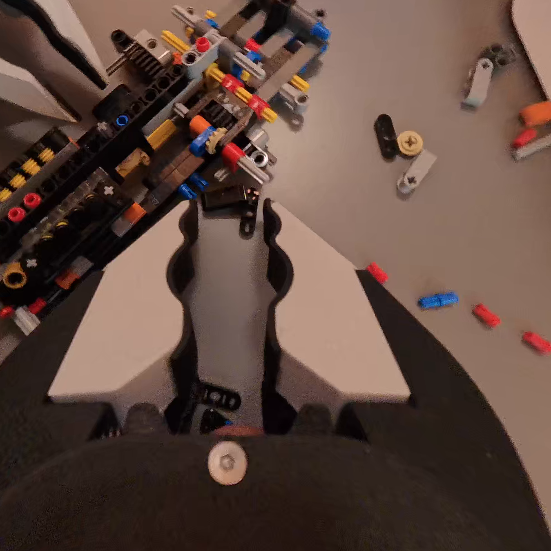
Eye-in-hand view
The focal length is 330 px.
In this photo, of the surface at x=63, y=108 and the surface at x=86, y=538, the one closer to the camera is the surface at x=86, y=538.
